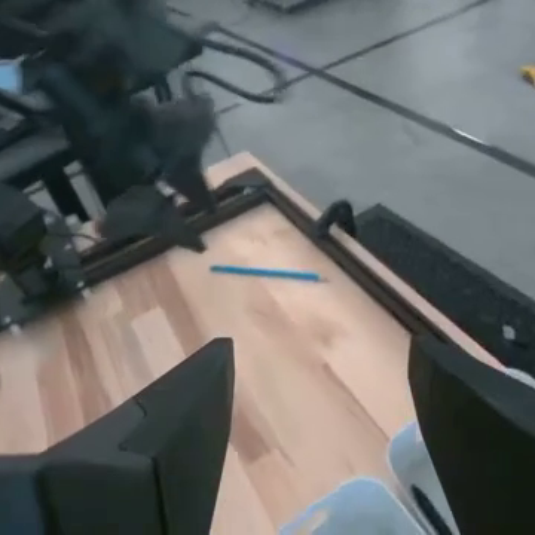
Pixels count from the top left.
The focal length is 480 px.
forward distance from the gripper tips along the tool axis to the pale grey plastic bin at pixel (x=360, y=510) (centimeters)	18.8
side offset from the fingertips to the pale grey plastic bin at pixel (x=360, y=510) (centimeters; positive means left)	-5.5
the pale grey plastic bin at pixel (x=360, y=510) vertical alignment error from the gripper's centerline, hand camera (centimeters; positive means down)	25.1
